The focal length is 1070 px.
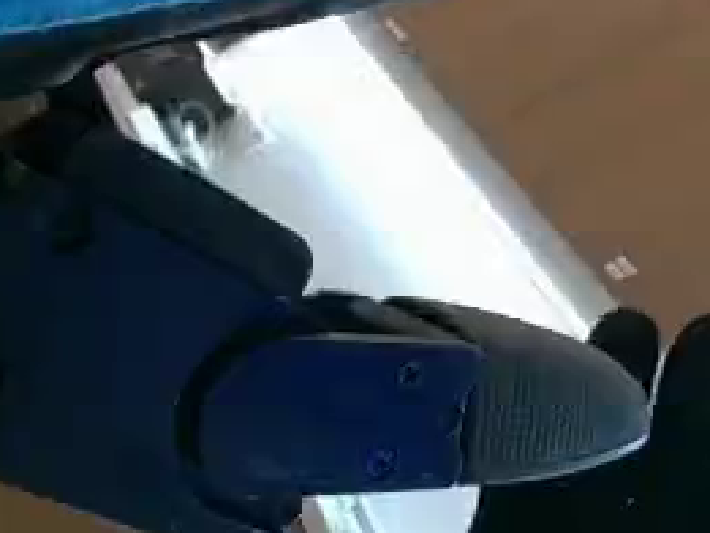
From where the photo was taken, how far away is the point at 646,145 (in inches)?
88.85

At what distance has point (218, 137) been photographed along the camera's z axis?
2810mm

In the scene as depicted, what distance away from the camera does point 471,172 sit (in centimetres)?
245.6

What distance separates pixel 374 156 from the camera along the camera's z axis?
2595mm

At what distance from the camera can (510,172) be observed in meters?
2.352

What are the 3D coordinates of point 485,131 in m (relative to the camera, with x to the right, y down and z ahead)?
(0.305, -0.313, 2.450)

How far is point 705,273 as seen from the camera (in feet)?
6.671

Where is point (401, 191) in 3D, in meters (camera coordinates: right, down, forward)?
(0.112, -0.176, 2.490)

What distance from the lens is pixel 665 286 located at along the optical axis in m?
2.047

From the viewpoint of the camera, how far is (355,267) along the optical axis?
2360 mm

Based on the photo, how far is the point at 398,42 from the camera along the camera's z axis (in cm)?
278.6

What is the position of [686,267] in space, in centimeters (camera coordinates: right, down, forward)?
(65.4, 0.5, 205.2)
